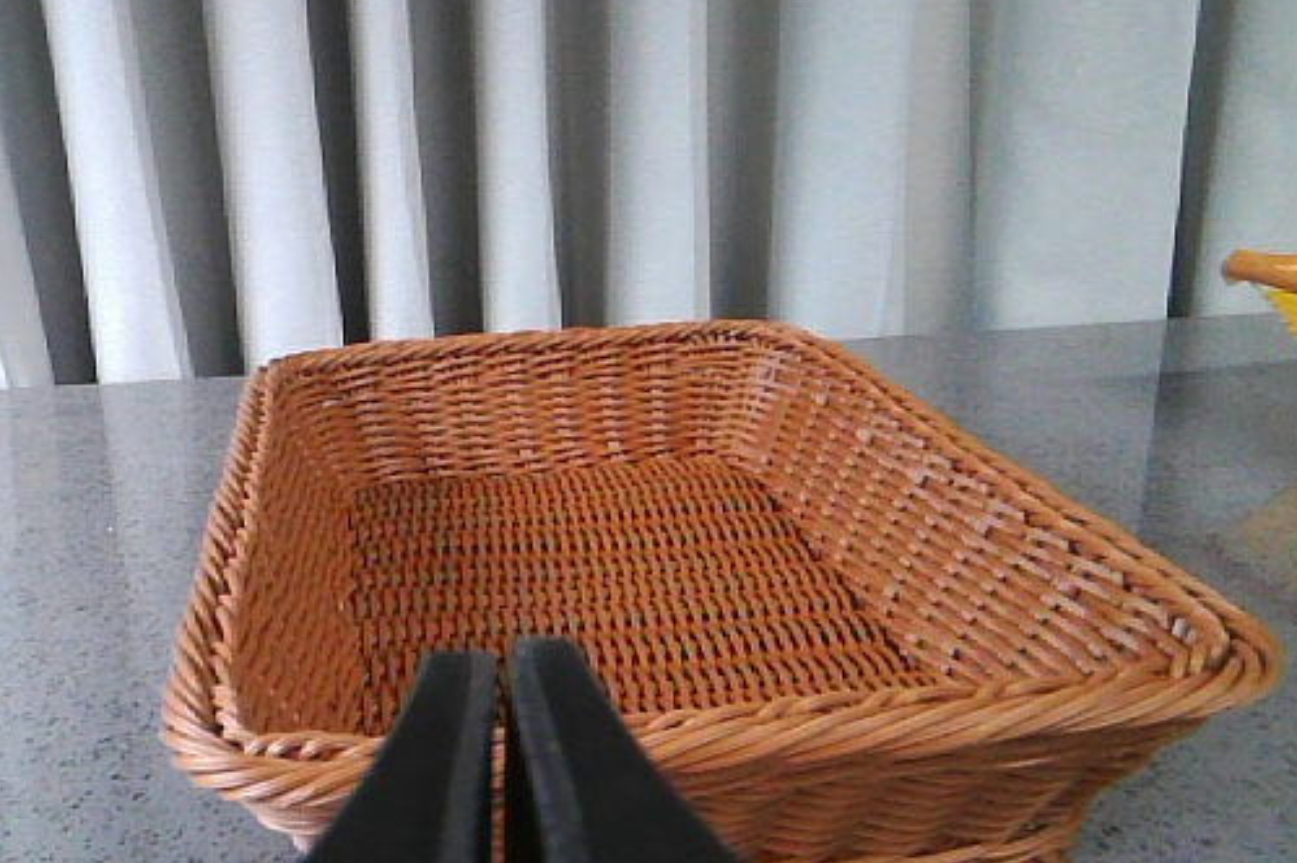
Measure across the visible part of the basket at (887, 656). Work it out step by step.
True size ≈ 25.7 cm
Edge pixels: (203, 539), (1272, 682)
Size in pixels = √((1272 - 203)² + (682 - 539)²) = 1079 px
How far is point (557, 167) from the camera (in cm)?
76.4
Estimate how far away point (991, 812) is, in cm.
28.1
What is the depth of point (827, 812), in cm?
27.1
